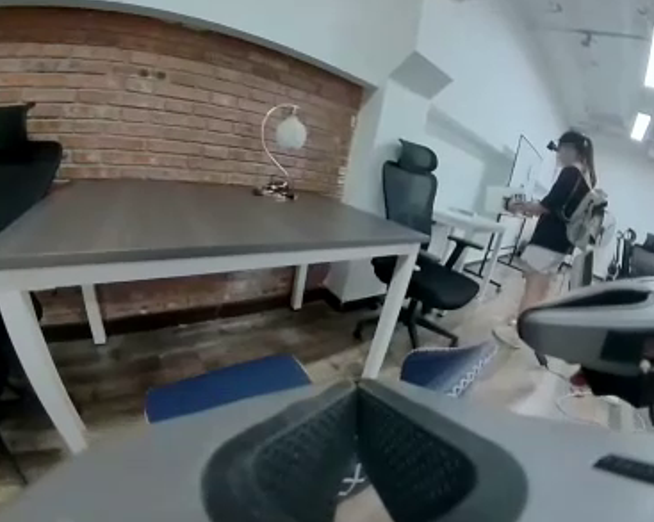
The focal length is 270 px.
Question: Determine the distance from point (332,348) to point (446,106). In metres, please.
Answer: 1.77

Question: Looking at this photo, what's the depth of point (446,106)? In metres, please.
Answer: 1.61

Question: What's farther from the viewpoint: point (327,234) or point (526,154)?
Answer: point (526,154)

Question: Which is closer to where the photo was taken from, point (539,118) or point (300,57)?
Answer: point (300,57)

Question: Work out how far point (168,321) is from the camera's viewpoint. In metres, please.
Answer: 1.27

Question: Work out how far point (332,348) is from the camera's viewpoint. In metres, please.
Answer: 1.37

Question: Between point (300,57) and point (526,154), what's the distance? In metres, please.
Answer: 2.61

